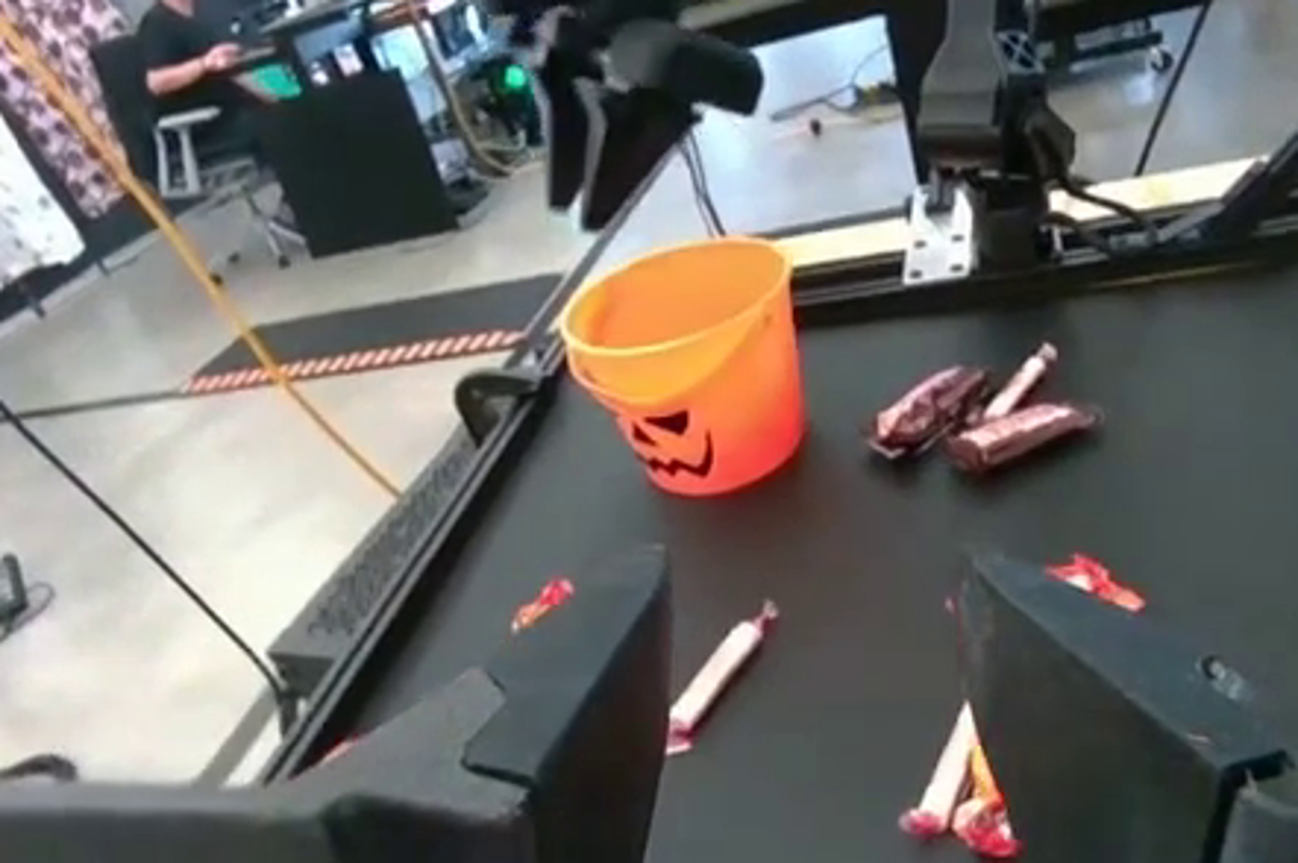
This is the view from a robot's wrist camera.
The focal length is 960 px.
If someone blew on the brown-red candy bar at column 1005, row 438 from the side facing the middle of the photo, which way would it drift in the image, right or left?
right
With pixel x increasing to the right, is the image centre's x minus the brown-red candy bar's x-coordinate positive or negative?
negative
